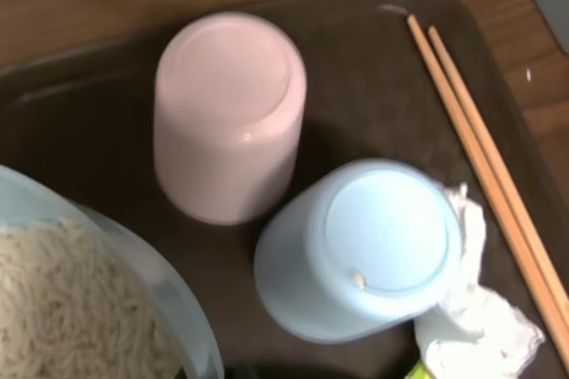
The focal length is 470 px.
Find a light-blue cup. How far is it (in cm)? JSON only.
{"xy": [359, 249], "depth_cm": 16.1}
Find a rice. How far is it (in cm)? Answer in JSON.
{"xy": [41, 362], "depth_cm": 13.9}
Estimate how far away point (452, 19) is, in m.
0.27
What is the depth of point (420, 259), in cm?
16.0
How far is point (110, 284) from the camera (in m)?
0.13
